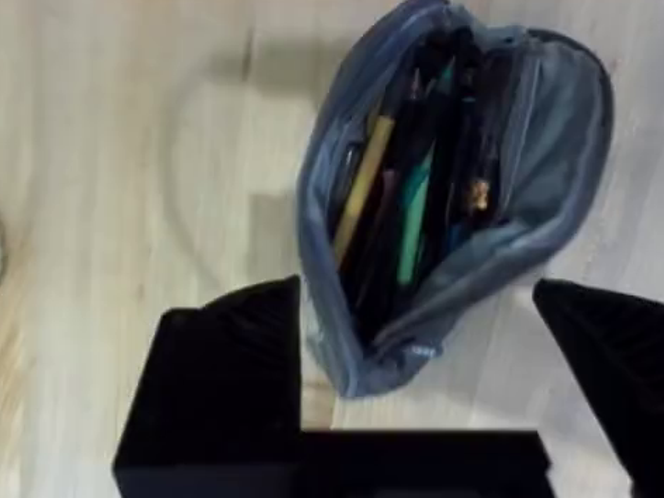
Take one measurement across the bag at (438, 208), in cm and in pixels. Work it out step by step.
Real span ≈ 20.9 cm
Opposite edges: (376, 395), (499, 28)
Span in the image = √((499 - 376)² + (395 - 28)²) = 387 px
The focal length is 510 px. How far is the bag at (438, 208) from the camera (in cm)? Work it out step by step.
Depth = focal length · real span / span in the image = 510 · 20.9 / 387 = 27.5 cm
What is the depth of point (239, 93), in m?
0.318
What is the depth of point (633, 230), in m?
0.312
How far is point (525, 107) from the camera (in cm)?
26.3
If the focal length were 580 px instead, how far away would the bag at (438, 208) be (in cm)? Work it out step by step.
Depth = focal length · real span / span in the image = 580 · 20.9 / 387 = 31.3 cm
